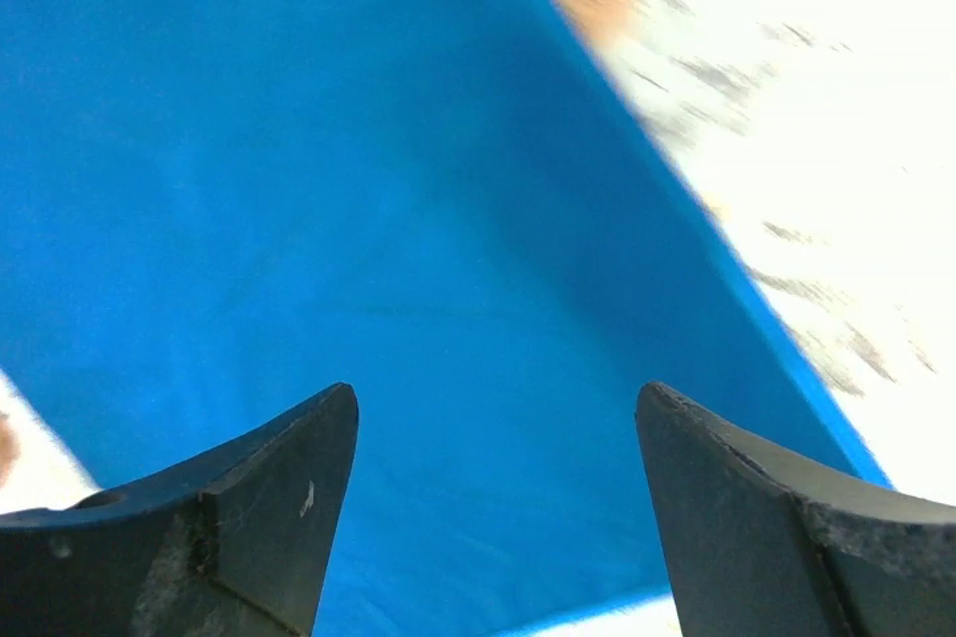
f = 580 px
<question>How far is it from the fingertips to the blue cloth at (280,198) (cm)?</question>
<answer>19.4</answer>
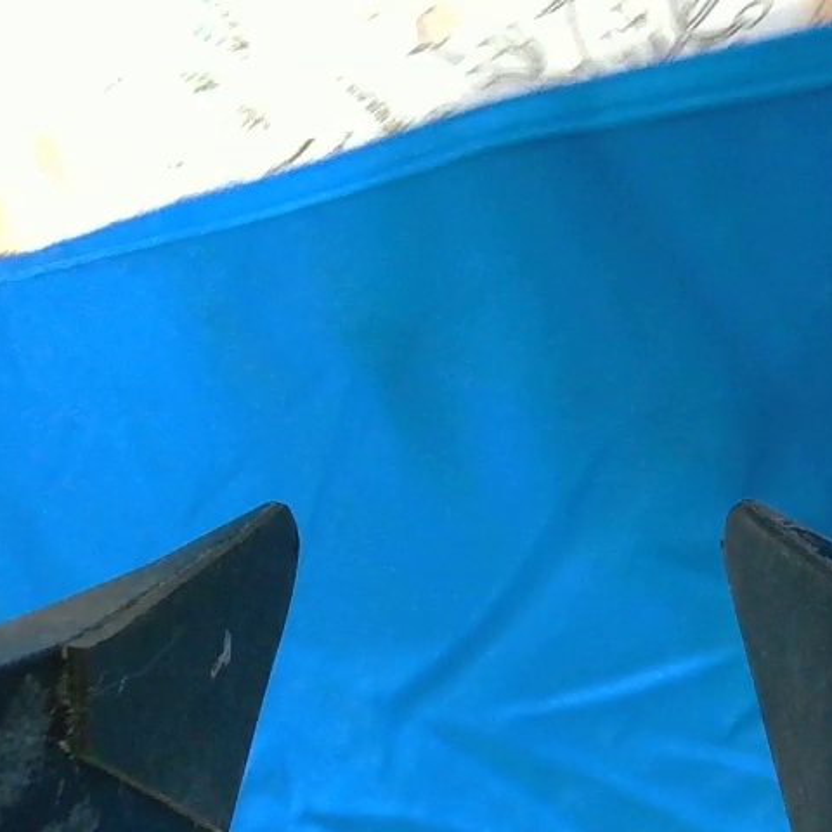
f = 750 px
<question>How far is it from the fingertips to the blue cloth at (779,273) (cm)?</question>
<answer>6.8</answer>
